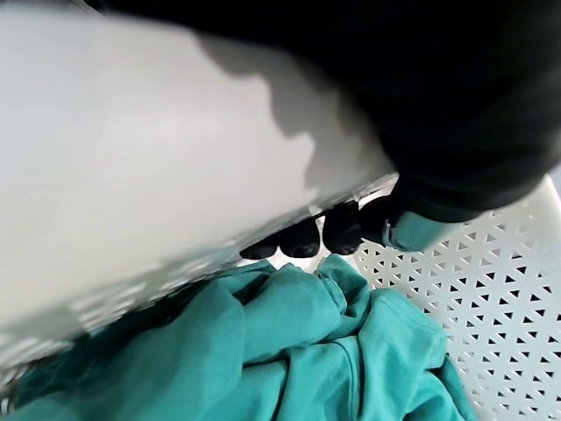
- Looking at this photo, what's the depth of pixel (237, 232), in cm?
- 6.9 cm
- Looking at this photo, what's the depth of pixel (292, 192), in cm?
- 6.9 cm
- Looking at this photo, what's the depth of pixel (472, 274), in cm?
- 20.7 cm
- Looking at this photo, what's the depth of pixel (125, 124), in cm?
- 4.2 cm
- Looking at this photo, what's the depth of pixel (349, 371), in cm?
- 12.2 cm
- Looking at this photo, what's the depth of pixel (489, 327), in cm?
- 20.2 cm
